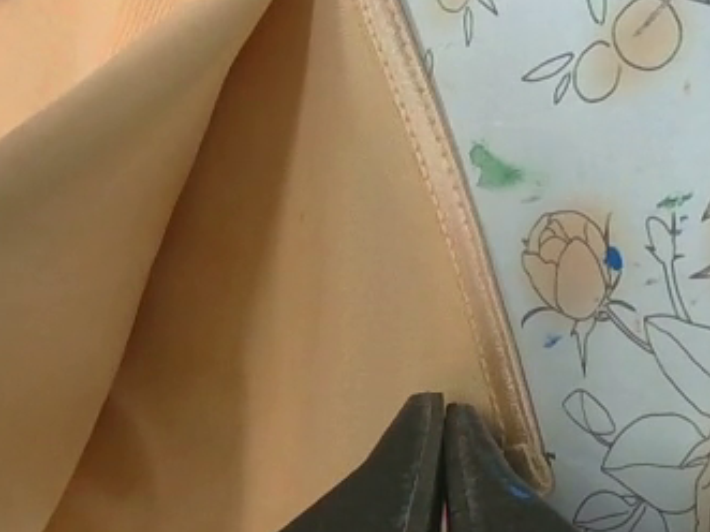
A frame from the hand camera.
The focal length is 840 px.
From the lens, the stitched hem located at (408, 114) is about 16.3 cm away.
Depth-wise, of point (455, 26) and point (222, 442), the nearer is point (455, 26).
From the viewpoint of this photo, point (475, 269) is 15.0 cm away.
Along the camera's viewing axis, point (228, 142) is 19.7 cm out.
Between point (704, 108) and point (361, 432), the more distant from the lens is point (361, 432).
